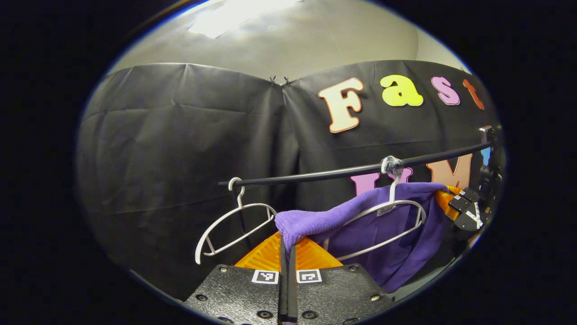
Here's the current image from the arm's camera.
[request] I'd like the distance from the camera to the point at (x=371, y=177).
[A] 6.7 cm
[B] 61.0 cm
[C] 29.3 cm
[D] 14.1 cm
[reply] [B] 61.0 cm
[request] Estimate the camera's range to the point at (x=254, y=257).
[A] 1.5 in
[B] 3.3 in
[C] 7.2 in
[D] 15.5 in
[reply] [B] 3.3 in
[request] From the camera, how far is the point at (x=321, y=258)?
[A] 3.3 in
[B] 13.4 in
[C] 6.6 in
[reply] [A] 3.3 in
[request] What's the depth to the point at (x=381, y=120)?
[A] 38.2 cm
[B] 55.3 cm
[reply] [B] 55.3 cm
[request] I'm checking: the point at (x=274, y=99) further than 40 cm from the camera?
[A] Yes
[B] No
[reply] [A] Yes
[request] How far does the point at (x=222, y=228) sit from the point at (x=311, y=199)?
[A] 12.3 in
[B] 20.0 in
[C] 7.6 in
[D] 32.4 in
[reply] [B] 20.0 in
